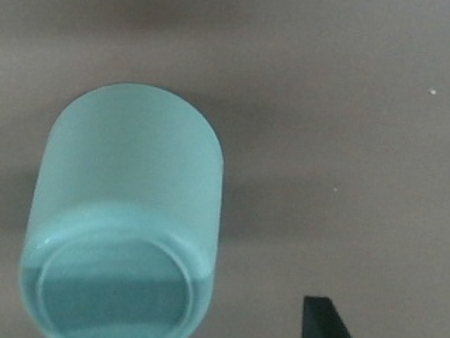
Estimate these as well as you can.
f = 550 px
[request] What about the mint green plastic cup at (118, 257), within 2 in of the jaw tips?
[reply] yep
